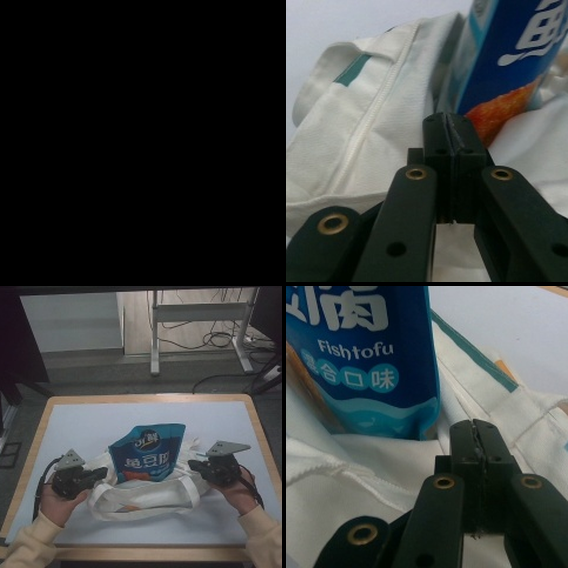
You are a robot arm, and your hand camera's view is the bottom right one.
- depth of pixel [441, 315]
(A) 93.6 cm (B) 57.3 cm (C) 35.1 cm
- C
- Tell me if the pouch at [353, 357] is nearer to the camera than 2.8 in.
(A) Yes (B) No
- B
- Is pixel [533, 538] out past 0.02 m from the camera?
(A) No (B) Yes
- B
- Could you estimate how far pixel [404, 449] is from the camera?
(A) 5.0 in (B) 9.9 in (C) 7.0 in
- C
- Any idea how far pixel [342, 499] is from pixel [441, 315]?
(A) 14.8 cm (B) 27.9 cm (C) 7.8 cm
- B
